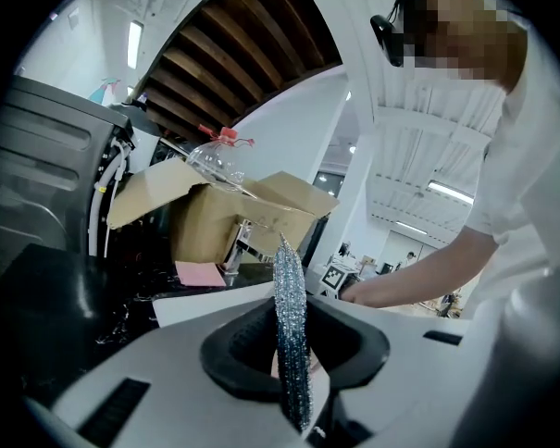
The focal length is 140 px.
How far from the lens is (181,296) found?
234 mm

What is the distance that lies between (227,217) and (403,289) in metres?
0.469

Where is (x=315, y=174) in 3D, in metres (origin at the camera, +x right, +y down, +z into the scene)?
(0.285, -0.407, 1.081)

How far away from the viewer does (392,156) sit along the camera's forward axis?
6.508 ft

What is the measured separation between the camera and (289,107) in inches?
52.28

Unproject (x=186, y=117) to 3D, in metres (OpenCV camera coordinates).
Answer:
(-1.260, -1.413, 1.404)

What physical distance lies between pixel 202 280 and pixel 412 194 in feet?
13.060

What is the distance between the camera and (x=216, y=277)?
333 millimetres

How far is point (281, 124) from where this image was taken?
1326 millimetres

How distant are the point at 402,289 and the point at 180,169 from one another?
675mm

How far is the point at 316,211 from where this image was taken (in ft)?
2.558

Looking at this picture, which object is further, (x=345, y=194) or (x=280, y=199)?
(x=345, y=194)

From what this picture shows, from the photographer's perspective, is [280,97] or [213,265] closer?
[213,265]

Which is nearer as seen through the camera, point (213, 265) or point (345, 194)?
point (213, 265)

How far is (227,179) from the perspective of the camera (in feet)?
1.562

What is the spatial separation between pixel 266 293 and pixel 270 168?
1134 millimetres

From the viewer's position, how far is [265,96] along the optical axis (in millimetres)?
1345
